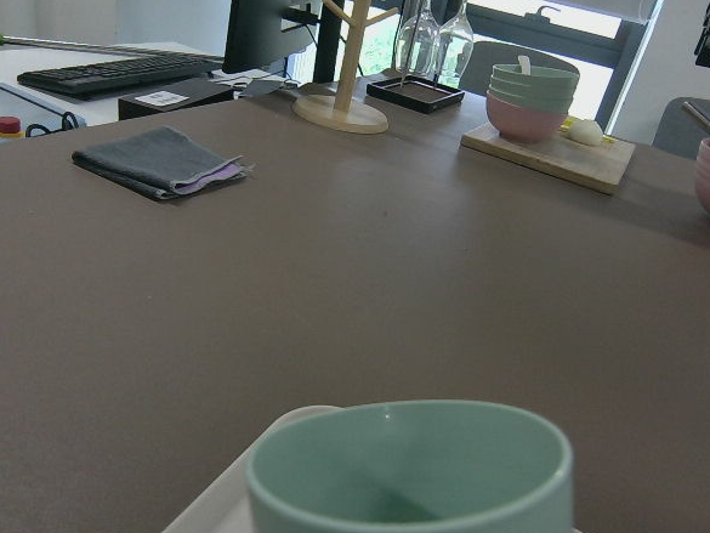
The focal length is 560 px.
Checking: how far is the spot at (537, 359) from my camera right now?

~40.9cm

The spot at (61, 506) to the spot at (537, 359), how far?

~30.8cm

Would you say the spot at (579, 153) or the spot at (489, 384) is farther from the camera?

the spot at (579, 153)

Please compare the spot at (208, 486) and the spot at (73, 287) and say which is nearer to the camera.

the spot at (208, 486)

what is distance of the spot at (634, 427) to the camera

~36.3cm

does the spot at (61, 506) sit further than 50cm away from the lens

no

